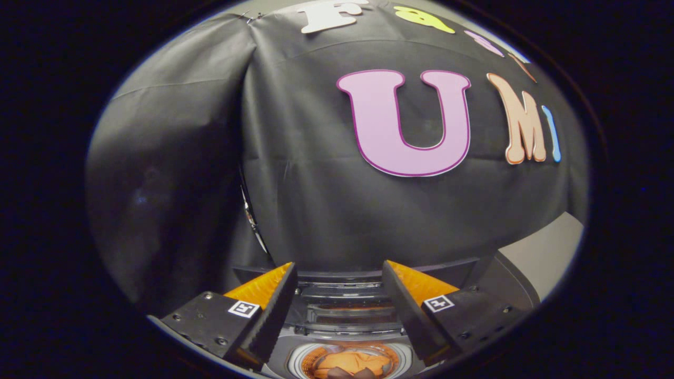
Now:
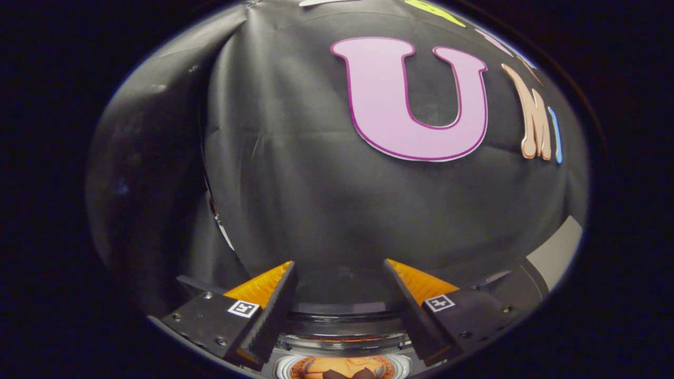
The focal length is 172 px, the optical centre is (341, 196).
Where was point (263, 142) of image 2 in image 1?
[291, 167]
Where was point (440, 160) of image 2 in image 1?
[430, 175]
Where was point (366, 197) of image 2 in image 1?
[372, 207]
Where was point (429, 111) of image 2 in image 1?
[418, 135]
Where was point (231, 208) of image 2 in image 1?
[270, 219]
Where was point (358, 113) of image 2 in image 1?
[362, 142]
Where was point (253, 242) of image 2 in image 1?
[284, 244]
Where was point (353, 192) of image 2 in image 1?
[361, 204]
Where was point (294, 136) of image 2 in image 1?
[314, 161]
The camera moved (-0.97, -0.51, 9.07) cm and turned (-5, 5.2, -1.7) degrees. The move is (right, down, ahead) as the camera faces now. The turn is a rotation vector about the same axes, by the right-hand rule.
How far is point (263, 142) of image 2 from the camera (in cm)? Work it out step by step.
Match in image 1: (291, 167)
Lens distortion: too large to triangulate
Depth ~ 26.3 cm
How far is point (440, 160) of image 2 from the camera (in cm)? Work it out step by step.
Match in image 1: (430, 175)
Lens distortion: too large to triangulate
Depth ~ 27.2 cm
